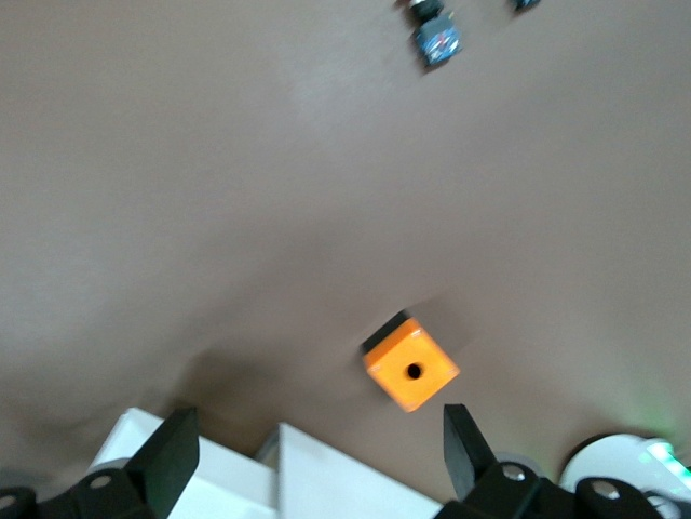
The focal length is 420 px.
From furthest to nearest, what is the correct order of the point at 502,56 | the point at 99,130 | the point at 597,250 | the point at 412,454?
the point at 412,454 → the point at 597,250 → the point at 502,56 → the point at 99,130

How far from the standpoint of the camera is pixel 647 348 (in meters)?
0.58

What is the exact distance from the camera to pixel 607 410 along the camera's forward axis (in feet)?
1.96

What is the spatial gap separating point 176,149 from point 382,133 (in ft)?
0.73

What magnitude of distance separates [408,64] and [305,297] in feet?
0.93

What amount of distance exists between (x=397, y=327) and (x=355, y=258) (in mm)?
100

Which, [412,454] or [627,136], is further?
[412,454]

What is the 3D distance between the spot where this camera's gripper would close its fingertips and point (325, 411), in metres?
0.40

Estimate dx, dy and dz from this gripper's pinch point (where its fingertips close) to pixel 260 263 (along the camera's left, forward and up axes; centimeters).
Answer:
(8.9, 31.5, 5.7)

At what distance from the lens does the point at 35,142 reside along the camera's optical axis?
0.42 meters

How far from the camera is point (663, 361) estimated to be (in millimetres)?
588

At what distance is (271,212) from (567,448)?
53.8 centimetres

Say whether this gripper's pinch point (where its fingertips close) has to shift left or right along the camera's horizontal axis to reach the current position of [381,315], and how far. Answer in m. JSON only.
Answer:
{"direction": "right", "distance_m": 0.052}

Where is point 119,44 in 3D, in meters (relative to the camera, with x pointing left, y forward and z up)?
(0.226, 0.408, 0.213)

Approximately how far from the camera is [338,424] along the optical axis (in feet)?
1.78

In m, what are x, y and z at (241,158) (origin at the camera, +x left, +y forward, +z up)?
(0.115, 0.449, 0.110)

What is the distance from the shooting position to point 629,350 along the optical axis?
57.7cm

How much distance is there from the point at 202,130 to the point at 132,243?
146mm

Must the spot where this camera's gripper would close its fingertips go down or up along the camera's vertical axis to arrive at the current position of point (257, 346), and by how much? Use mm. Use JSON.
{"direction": "down", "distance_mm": 43}

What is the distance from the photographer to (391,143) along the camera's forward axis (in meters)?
0.47

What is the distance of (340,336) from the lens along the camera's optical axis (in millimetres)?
514

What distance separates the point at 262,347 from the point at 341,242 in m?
0.16

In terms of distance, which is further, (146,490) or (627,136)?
(627,136)

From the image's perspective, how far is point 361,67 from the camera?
44.2 cm

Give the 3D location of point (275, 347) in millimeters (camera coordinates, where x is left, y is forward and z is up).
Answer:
(87, 506, -104)

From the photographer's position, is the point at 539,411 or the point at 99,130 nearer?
the point at 99,130

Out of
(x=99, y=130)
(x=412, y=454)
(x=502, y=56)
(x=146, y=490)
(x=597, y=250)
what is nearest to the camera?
(x=146, y=490)
